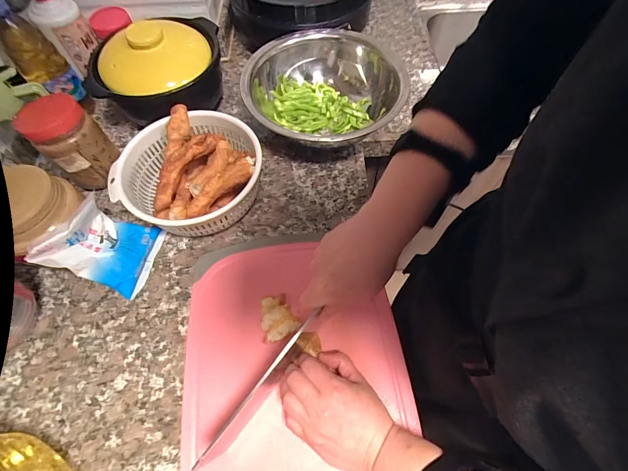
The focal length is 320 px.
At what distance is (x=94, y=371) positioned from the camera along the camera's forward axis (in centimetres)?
41.9

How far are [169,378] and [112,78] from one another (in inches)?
19.19

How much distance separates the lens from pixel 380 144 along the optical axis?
598 millimetres

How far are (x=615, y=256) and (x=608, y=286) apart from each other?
13 millimetres

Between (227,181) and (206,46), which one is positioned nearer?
(227,181)

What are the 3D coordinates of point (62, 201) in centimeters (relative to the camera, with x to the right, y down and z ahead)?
(-33.8, -4.6, 43.5)

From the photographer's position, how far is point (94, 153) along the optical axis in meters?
0.49

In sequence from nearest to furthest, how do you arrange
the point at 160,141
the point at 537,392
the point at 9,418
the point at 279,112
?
the point at 537,392 → the point at 9,418 → the point at 160,141 → the point at 279,112

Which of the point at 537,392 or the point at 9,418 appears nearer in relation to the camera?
the point at 537,392

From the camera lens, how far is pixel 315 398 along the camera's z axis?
32.2cm

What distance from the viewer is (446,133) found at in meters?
0.28

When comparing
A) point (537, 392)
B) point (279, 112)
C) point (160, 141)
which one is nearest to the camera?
point (537, 392)

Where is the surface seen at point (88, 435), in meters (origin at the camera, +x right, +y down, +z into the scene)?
(-0.270, 0.239, 0.386)

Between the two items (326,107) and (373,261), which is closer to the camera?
(373,261)

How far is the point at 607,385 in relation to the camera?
0.452 feet

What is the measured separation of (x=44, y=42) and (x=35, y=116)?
0.20 metres

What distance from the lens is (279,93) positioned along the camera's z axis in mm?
615

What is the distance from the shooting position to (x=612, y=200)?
0.14m

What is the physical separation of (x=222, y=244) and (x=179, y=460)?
0.28m

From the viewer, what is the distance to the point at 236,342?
16.63 inches

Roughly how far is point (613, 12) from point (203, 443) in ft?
1.60

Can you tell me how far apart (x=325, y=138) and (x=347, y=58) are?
0.19 m

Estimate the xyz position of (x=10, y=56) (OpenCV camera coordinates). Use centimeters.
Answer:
(-49.3, -29.1, 52.4)
